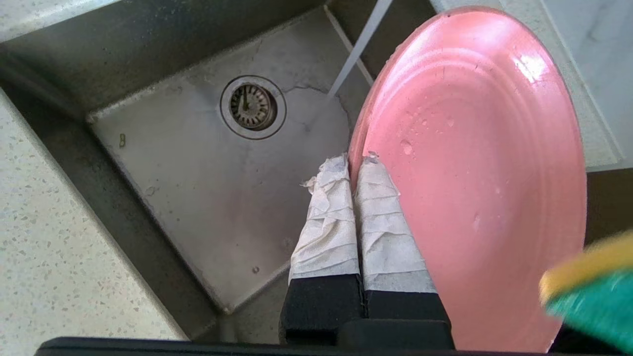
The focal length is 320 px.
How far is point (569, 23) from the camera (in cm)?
44.8
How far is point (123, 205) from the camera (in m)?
0.421
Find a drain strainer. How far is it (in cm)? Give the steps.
Pixel: (251, 100)
Edge pixels: (220, 107), (285, 107)
Apparent span = 285 - 220 = 65 px
Real span ≈ 11.6 cm
Depth = focal length · real span / apparent span = 320 · 11.6 / 65 = 57.1 cm
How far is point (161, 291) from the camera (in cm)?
33.1
